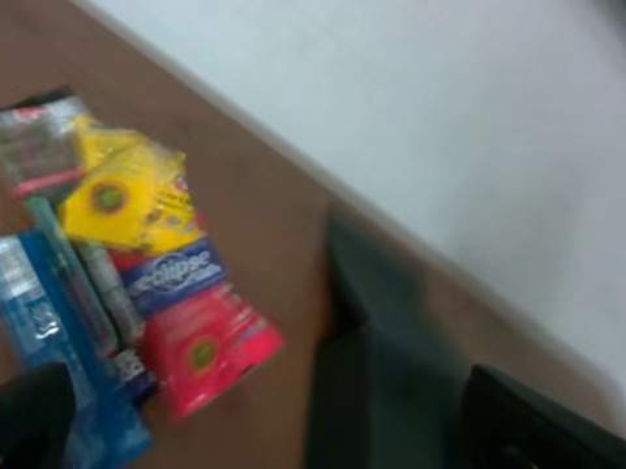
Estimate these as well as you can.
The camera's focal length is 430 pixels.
Is the target, the blue packet @ (108, 440), left or right of where the fingers are? Answer: left
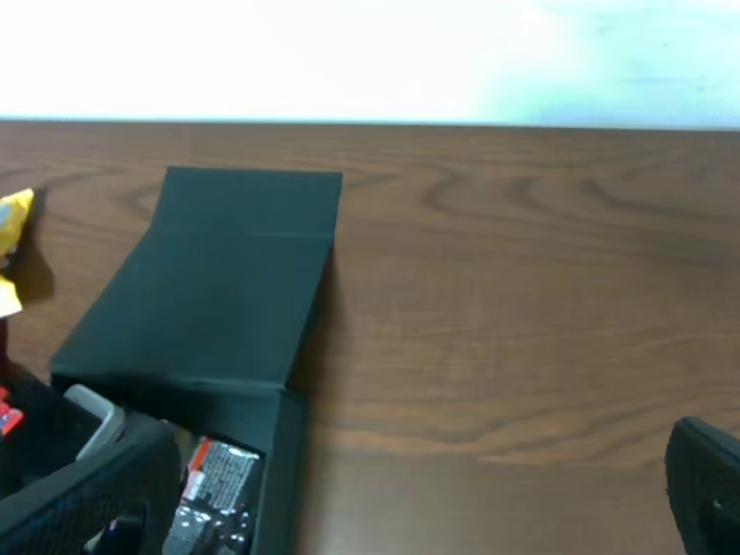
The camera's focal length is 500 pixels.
Is the target, the lid @ (196, 318), left or right of where the fingers are? Answer: left
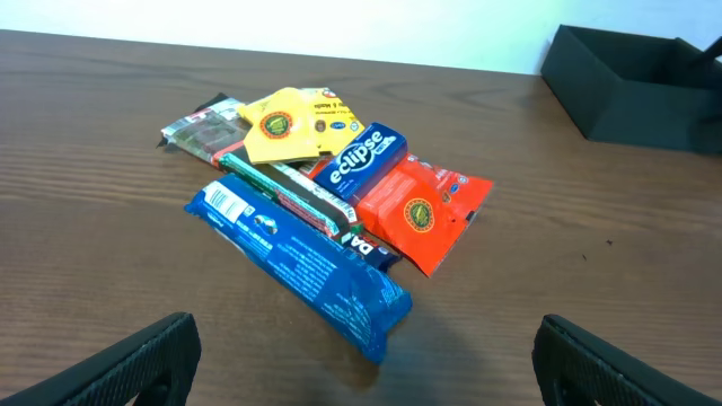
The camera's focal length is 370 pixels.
Is the target, the yellow packet @ (307, 125), left or right of where the fingers are? Answer: left
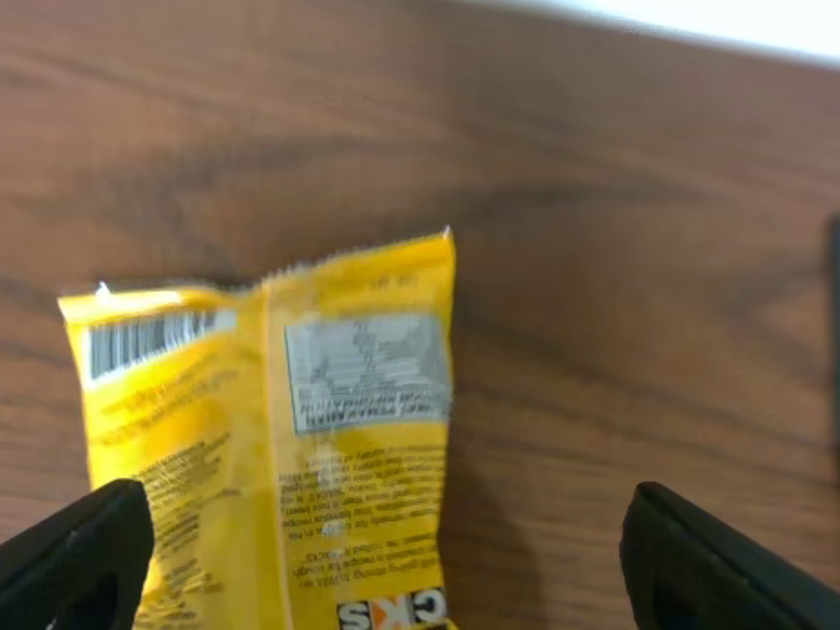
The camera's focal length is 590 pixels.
Is the target, the packet @ (267, 388), left or right of where the fingers are? Answer: left
